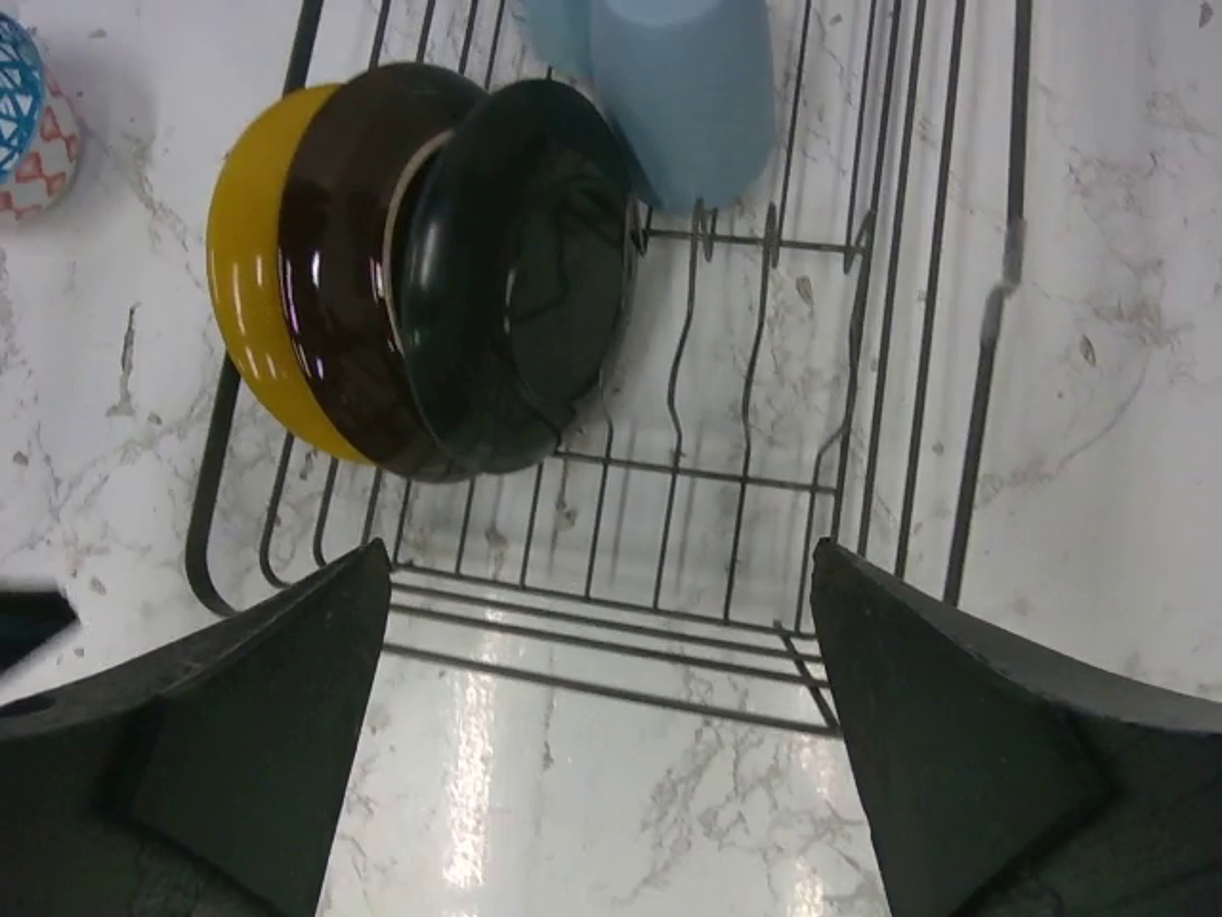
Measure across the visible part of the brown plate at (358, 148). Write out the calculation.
Physical size ≈ 13.4 cm
Opposite edges: (370, 459), (386, 65)
Apparent size = √((386 - 370)² + (459 - 65)²) = 394 px
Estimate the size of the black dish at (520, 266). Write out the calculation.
Physical size ≈ 14.3 cm
Opposite edges: (469, 466), (564, 86)
Apparent size = √((564 - 469)² + (466 - 86)²) = 392 px
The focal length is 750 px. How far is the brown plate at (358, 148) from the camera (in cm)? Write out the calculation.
Distance = focal length × physical size / apparent size = 750 × 13.4 / 394 = 25.5 cm
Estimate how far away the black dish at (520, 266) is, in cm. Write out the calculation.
Distance = focal length × physical size / apparent size = 750 × 14.3 / 392 = 27.4 cm
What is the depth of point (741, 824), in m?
0.325
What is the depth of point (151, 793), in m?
0.071
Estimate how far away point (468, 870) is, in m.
0.337
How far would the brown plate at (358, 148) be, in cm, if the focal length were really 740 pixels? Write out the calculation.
Distance = focal length × physical size / apparent size = 740 × 13.4 / 394 = 25.2 cm
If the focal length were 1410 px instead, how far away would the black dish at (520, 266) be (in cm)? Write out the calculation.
Distance = focal length × physical size / apparent size = 1410 × 14.3 / 392 = 51.4 cm
